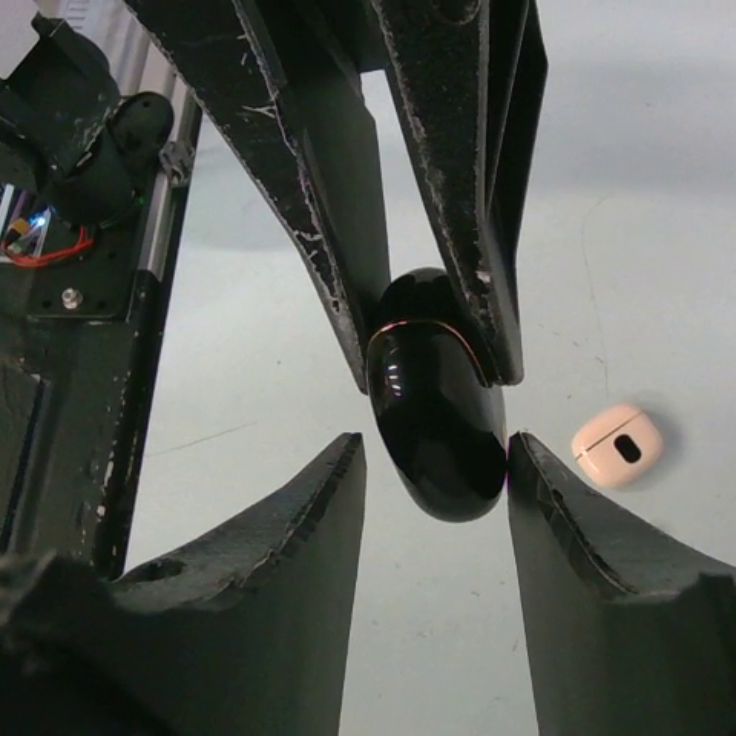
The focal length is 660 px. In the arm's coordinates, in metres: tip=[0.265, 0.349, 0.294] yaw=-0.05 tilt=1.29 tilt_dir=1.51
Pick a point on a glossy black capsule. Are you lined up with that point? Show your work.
Glossy black capsule: at (439, 407)
Going straight down, the gripper lands at: (435, 446)
Offset right in the image ≈ 0.001 m
Offset up in the image ≈ 0.001 m
Image right, in the arm's axes = (cos(yaw), sin(yaw)) = (cos(-0.05), sin(-0.05)) = (0.999, -0.050)
Image up, in the arm's axes = (-sin(yaw), cos(yaw)) = (0.050, 0.999)
Move = offset right * image right + offset up * image up = 0.001 * (0.999, -0.050) + 0.001 * (0.050, 0.999) = (0.001, 0.001) m
New position = tip + move = (0.265, 0.349) + (0.001, 0.001) = (0.266, 0.350) m
Length of the move = sqrt(0.001^2 + 0.001^2) = 0.001 m
Lined up (within 0.02 m)? 0.001 < 0.02, so yes
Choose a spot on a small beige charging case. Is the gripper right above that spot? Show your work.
Small beige charging case: at (620, 440)
Going straight down, the gripper lands at: (435, 446)
Offset right in the image ≈ 0.118 m
Offset up in the image ≈ 0.078 m
Image right, in the arm's axes = (cos(yaw), sin(yaw)) = (cos(-0.05), sin(-0.05)) = (0.999, -0.050)
Image up, in the arm's axes = (-sin(yaw), cos(yaw)) = (0.050, 0.999)
Move = offset right * image right + offset up * image up = 0.118 * (0.999, -0.050) + 0.078 * (0.050, 0.999) = (0.122, 0.072) m
New position = tip + move = (0.265, 0.349) + (0.122, 0.072) = (0.387, 0.421) m
Length of the move = sqrt(0.122^2 + 0.072^2) = 0.142 m
Lined up (within 0.02 m)? 0.142 >= 0.02, so no
